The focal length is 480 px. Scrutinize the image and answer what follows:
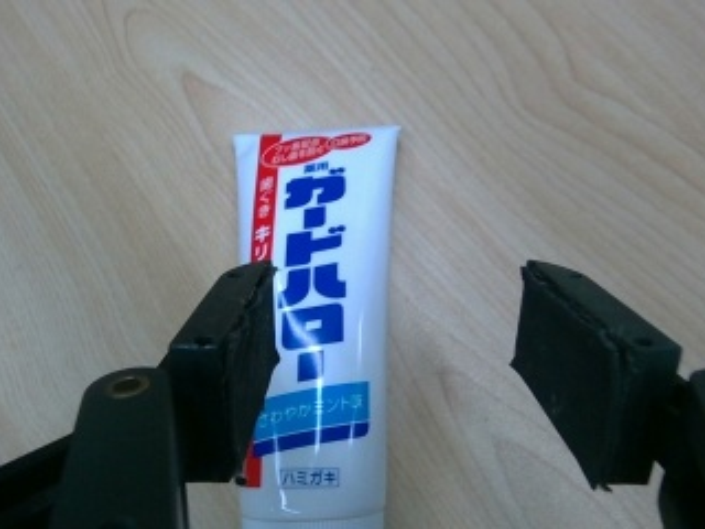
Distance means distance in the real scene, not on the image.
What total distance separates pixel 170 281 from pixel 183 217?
0.081 ft

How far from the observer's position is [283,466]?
0.124m

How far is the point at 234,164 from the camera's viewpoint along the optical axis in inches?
7.22

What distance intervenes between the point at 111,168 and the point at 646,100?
211 millimetres

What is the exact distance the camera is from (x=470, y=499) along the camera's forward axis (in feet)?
0.489

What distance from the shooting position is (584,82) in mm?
189

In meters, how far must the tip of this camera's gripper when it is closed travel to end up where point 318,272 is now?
0.036

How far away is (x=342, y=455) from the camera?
125mm

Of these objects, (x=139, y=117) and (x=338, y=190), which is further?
(x=139, y=117)

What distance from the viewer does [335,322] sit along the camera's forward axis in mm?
135

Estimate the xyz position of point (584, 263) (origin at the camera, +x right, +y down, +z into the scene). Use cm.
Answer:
(8.3, 0.0, 16.9)

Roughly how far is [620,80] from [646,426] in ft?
0.546

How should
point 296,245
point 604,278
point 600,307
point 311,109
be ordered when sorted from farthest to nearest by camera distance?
point 311,109, point 604,278, point 296,245, point 600,307

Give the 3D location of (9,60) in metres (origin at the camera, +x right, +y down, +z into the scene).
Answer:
(-0.144, -0.085, 0.200)

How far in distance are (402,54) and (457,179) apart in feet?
0.196

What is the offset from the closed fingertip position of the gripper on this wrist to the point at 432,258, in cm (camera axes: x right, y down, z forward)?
(1.9, -0.8, 5.9)

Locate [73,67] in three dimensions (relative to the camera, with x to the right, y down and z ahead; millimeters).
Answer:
(-116, -82, 198)

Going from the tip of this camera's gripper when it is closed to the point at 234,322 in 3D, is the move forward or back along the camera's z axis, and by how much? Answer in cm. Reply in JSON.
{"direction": "back", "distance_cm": 3.7}

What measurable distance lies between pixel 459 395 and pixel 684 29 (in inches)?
6.99

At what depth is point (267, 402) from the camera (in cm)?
12.6

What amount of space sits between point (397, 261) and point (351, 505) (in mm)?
81

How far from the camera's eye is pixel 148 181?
0.182 metres

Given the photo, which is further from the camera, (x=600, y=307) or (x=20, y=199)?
(x=20, y=199)

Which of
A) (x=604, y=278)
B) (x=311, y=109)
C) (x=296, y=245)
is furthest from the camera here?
(x=311, y=109)

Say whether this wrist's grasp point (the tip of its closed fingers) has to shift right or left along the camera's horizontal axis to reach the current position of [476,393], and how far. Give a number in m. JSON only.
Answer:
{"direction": "right", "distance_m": 0.031}

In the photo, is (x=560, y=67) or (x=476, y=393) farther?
(x=560, y=67)

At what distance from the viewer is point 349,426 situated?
0.126 m
